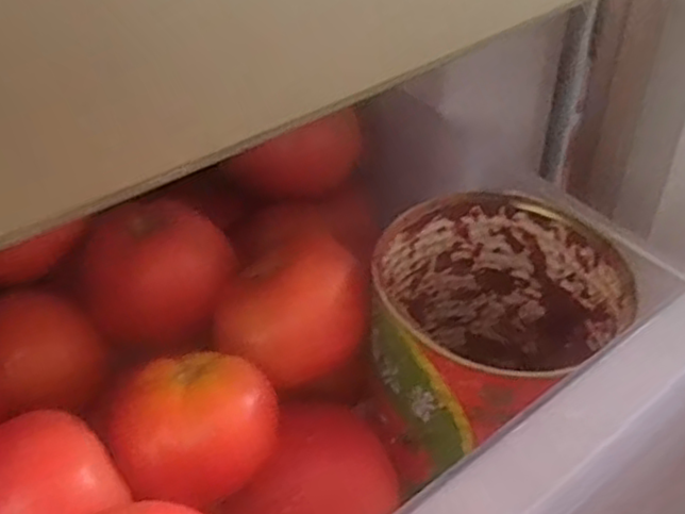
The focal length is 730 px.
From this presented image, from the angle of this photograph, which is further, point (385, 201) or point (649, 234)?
point (385, 201)

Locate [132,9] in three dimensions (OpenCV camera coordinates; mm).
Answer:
(-250, -295, 876)

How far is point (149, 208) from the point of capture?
32.1 centimetres

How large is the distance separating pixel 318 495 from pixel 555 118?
226mm

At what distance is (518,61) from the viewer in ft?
1.187

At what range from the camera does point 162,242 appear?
0.308 meters

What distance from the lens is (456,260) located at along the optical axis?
341mm

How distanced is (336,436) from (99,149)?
721 mm

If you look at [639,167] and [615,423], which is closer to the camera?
[615,423]

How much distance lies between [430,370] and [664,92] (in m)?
0.166

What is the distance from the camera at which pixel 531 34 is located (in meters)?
0.354

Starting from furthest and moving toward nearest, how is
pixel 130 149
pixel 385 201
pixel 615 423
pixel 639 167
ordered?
1. pixel 130 149
2. pixel 385 201
3. pixel 639 167
4. pixel 615 423

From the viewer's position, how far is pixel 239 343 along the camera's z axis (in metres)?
0.278

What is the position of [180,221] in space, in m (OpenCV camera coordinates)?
(-0.070, -0.015, 0.314)

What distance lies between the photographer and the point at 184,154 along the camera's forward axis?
3.195 ft

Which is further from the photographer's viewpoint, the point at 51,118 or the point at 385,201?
the point at 51,118

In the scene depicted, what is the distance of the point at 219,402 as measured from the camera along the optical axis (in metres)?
0.252

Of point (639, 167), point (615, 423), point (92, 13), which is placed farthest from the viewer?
point (92, 13)

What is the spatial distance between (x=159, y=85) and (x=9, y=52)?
17.5 centimetres

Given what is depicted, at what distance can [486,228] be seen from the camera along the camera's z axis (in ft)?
1.081

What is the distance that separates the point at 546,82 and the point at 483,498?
241 millimetres

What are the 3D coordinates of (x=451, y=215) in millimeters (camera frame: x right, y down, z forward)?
(48, -18, 324)

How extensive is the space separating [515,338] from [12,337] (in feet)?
0.763
